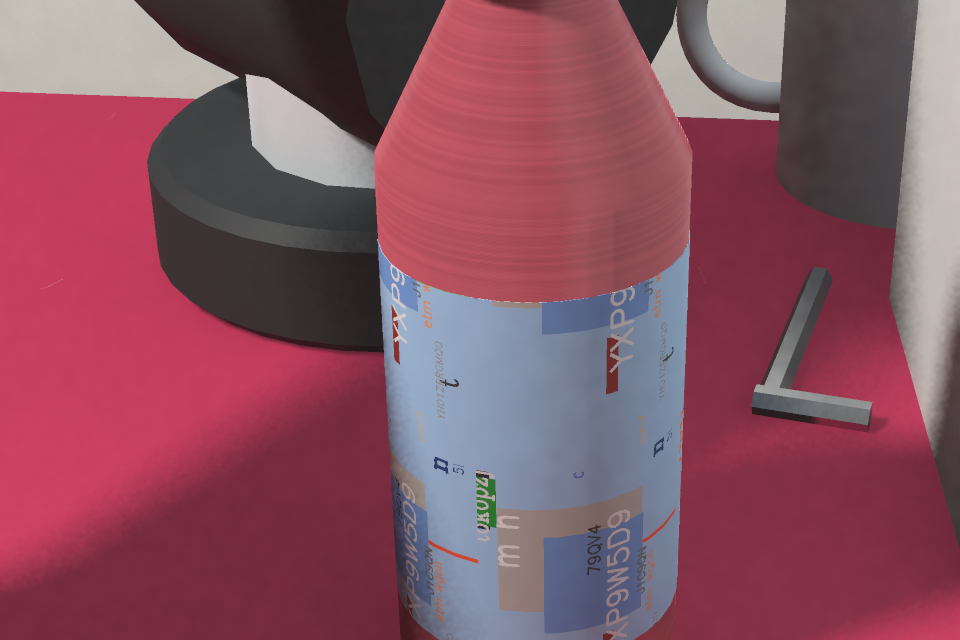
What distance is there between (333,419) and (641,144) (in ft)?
0.542

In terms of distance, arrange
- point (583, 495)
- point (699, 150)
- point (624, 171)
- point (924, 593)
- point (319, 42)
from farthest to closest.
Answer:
point (699, 150) → point (319, 42) → point (924, 593) → point (583, 495) → point (624, 171)

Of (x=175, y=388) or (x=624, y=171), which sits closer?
(x=624, y=171)

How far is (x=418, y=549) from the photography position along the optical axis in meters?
0.329

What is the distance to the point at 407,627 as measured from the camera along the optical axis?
1.134ft

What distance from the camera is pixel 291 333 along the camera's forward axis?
0.462 m

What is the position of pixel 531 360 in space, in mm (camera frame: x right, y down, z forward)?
(9, 7, 297)

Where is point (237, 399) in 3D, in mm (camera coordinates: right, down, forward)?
(-61, 20, 444)

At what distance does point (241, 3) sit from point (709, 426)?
0.519ft

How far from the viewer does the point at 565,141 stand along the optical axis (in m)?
0.285

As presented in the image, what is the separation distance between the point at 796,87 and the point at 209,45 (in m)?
0.174

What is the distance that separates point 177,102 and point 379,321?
0.204m

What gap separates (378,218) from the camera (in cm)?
30.9

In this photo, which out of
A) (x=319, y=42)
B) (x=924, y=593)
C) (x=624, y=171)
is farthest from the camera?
(x=319, y=42)

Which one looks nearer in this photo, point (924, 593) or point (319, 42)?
point (924, 593)

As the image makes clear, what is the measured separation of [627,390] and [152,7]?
24.4 centimetres

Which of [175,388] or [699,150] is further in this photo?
[699,150]

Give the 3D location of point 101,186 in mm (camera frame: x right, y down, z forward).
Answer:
(-120, -42, 562)

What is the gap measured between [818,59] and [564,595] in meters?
0.245

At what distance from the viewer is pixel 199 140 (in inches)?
19.77

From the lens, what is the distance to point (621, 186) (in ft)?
0.945

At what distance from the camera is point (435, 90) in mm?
291

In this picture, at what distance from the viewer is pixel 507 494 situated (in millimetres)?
311
